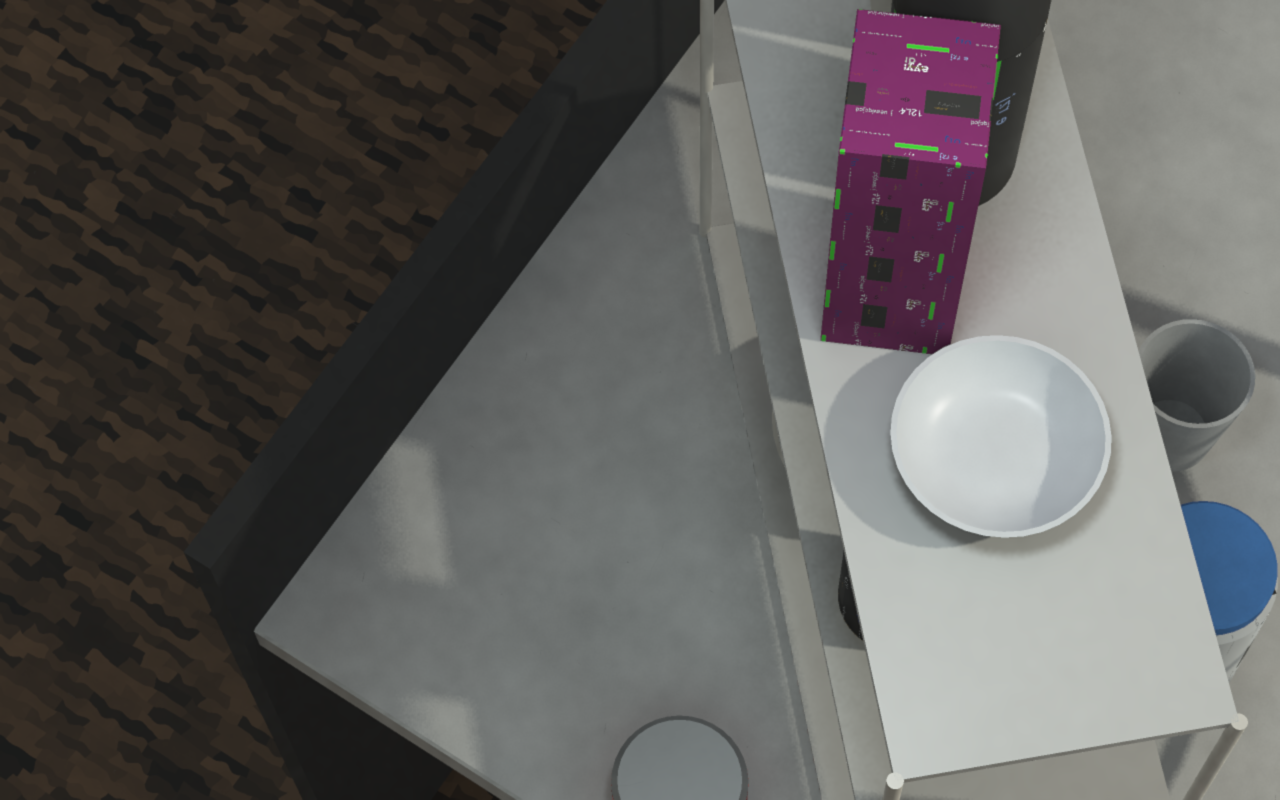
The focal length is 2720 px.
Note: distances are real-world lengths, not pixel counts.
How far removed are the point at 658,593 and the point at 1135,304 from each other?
1.260 feet

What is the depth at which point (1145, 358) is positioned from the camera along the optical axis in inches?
68.39

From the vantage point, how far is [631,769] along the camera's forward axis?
5.512ft

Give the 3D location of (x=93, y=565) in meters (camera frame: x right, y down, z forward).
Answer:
(-0.505, 0.153, 2.511)

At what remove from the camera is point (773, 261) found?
1.643 m

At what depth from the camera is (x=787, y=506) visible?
178.0cm

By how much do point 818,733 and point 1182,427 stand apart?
0.980 ft

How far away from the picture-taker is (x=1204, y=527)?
1.613 meters

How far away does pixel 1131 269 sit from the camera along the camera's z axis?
72.98 inches

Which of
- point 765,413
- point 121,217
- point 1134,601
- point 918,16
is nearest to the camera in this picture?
point 918,16

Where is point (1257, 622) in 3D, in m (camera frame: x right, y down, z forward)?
(0.365, 0.132, 1.608)

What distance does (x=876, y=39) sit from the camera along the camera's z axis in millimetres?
1251

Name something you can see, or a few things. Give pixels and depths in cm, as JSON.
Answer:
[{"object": "cup", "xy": [1195, 385], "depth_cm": 178.6}]

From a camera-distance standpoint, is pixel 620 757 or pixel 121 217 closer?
pixel 620 757

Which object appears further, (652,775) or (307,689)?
(307,689)

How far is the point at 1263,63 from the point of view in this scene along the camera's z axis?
1.918 meters

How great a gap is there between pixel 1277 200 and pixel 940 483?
1.989ft

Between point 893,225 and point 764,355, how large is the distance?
0.340 m
